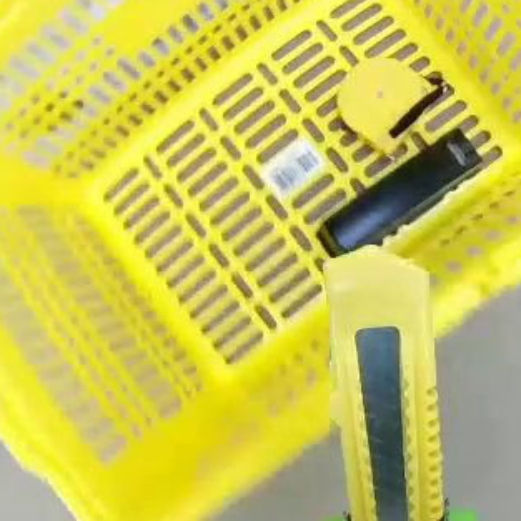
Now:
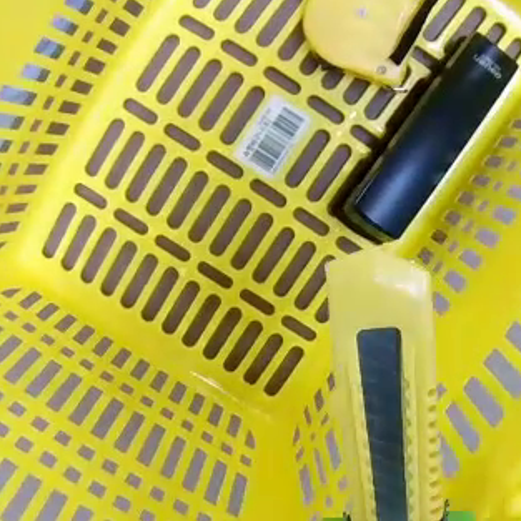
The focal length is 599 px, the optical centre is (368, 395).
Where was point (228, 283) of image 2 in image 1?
[226, 264]
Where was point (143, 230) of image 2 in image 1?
[180, 205]
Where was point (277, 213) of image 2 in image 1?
[277, 224]
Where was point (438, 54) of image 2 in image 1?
[430, 141]
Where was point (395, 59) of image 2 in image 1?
[392, 133]
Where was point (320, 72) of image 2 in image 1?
[341, 132]
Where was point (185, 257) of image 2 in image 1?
[202, 235]
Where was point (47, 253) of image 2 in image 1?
[106, 197]
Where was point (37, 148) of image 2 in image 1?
[127, 115]
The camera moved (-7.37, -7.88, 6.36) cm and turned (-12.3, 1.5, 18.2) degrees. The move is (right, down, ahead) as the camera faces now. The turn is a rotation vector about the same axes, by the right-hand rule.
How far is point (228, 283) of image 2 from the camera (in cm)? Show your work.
Match in image 1: (226, 264)
Lens distortion: small
Corrected for the turn = (226, 264) rotated by (12.3, -1.5, -18.2) degrees = (142, 180)
Shift in y = 180 - 283 = -103 px
Pixels from centre = 180 - 395 = -215 px
Depth = (focal length * move down - pixels from centre * move ahead) / shift = (599 * (-7.88) - (-215) * 6.36) / (-103) = (-4720.12 - (-1367.4)) / (-103) = -3352.72 / (-103) = 32.6 cm
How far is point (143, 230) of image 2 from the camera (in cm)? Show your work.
Match in image 1: (180, 205)
Lens distortion: too large to triangulate
Depth ~ 30.8 cm
